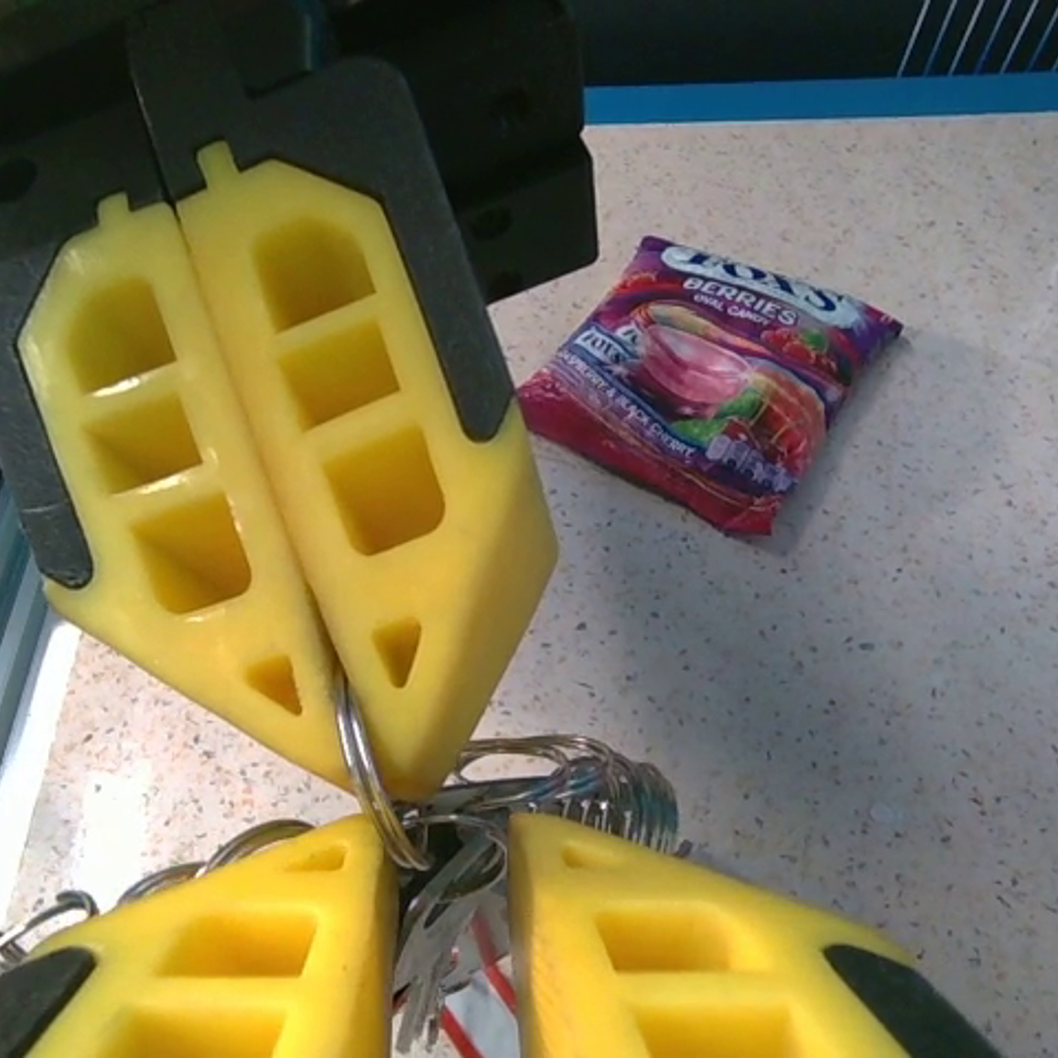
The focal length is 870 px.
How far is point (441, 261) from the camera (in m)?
0.09
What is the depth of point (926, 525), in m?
0.35
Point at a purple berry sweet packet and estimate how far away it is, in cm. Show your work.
Pixel: (702, 386)
Edge pixels: (594, 312), (826, 434)
Size in the image = √((826 - 594)² + (434 - 312)²) = 262 px
Actual size ≈ 11.4 cm
Depth = focal length · actual size / size in the image = 870 · 11.4 / 262 = 37.9 cm
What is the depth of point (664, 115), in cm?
57.7
